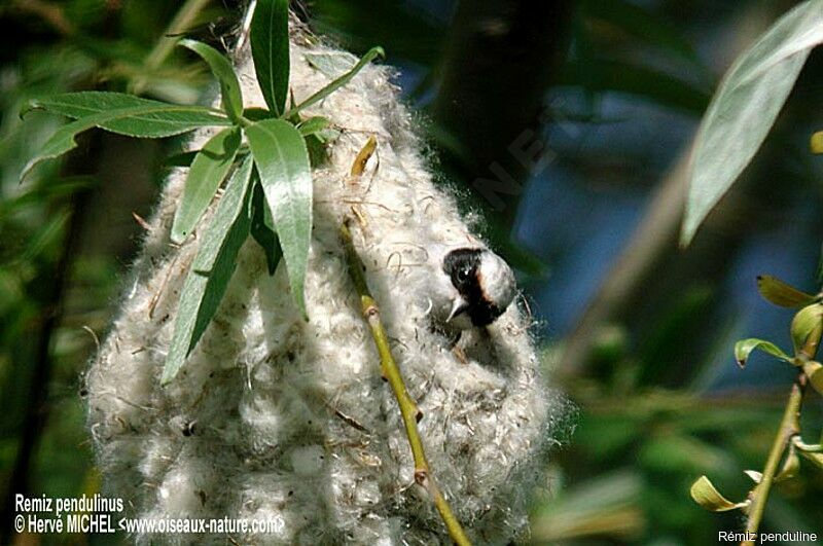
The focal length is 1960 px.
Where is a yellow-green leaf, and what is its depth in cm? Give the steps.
Pixel: (712, 497)
Endpoints: (691, 485), (742, 507)
Span in pixels = sqrt((742 - 691)^2 + (507 - 485)^2) = 56 px
True span: about 1.3 cm
Depth = focal length * true span / span in pixels = 1960 * 1.3 / 56 = 45.5 cm
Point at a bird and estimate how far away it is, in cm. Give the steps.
Pixel: (470, 289)
Endpoints: (442, 330), (493, 252)
Span in pixels = sqrt((493 - 442)^2 + (330 - 252)^2) = 93 px
True span: about 2.3 cm
Depth = focal length * true span / span in pixels = 1960 * 2.3 / 93 = 48.5 cm
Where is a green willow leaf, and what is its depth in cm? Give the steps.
Pixel: (210, 270)
Endpoints: (167, 384), (249, 157)
Span in pixels = sqrt((249 - 167)^2 + (384 - 157)^2) = 241 px
True span: about 5.3 cm
Depth = focal length * true span / span in pixels = 1960 * 5.3 / 241 = 43.1 cm
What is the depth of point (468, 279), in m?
0.48
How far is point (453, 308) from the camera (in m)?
0.49
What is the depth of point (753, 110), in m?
0.46
